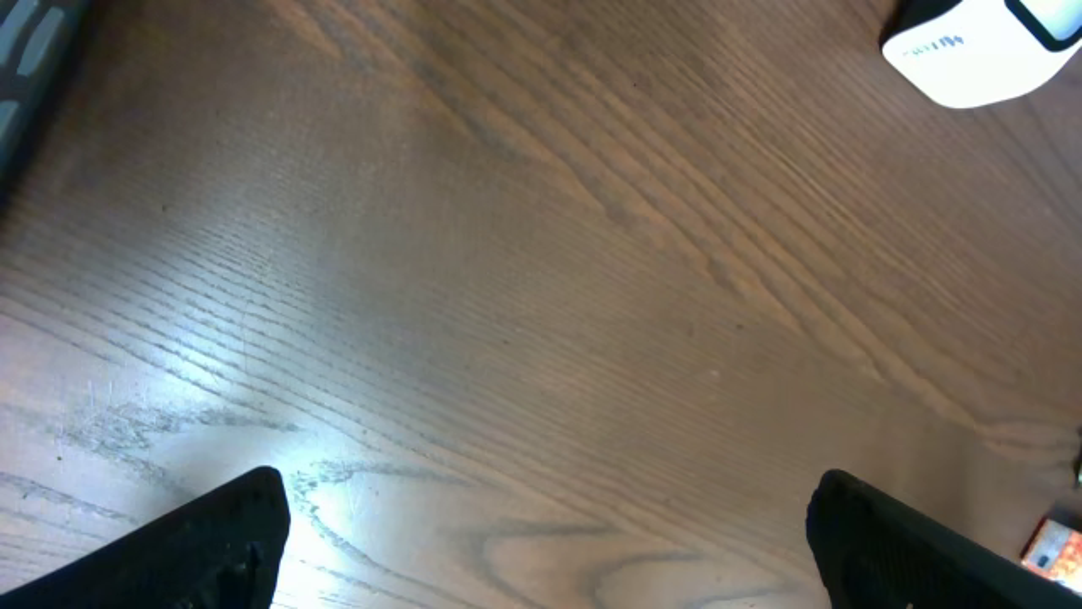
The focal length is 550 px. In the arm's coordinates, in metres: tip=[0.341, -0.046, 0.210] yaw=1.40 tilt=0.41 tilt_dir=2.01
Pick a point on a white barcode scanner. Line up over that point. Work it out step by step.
White barcode scanner: at (978, 49)
Going straight down, the gripper lands at: (406, 282)
Gap right in the picture: about 0.327 m
Gap up in the picture: about 0.133 m
Picture right, in the arm's axes = (cos(yaw), sin(yaw)) = (cos(1.40), sin(1.40)) = (0.170, 0.985)
Picture up, in the arm's axes = (-sin(yaw), cos(yaw)) = (-0.985, 0.170)
Move = gap right * picture right + gap up * picture up = 0.327 * (0.170, 0.985) + 0.133 * (-0.985, 0.170) = (-0.075, 0.345) m
Target = tip + move = (0.341, -0.046) + (-0.075, 0.345) = (0.266, 0.299) m
Distance to move = sqrt((-0.075)^2 + 0.345^2) = 0.353 m
Lined up before the move (within 0.02 m)? 0.353 >= 0.02, so no
